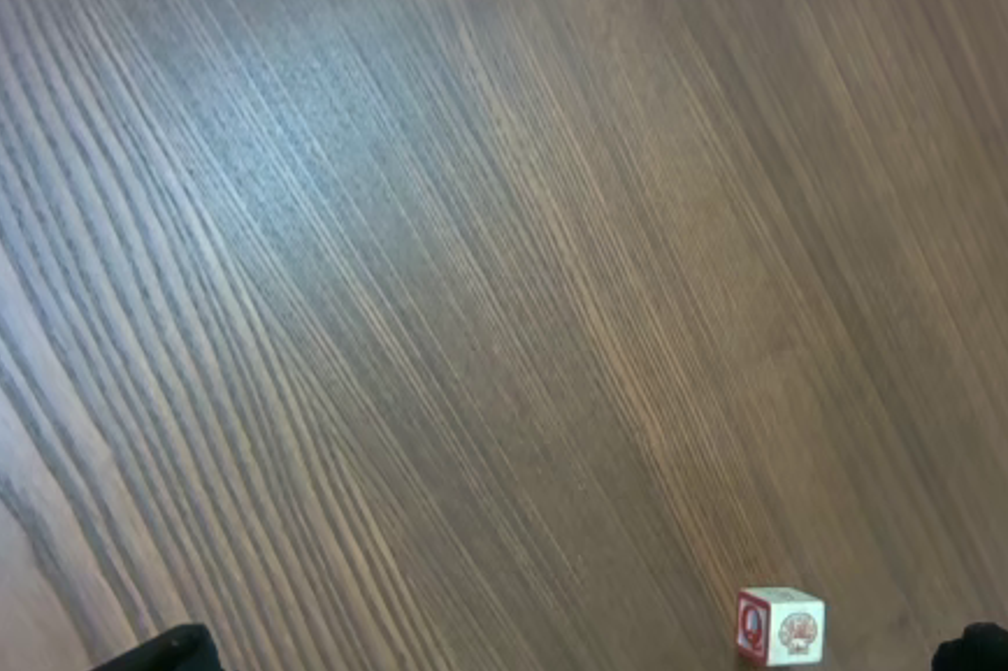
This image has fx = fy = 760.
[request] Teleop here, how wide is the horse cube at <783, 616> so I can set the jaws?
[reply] 3.9 cm
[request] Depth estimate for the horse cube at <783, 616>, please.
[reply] 35.1 cm
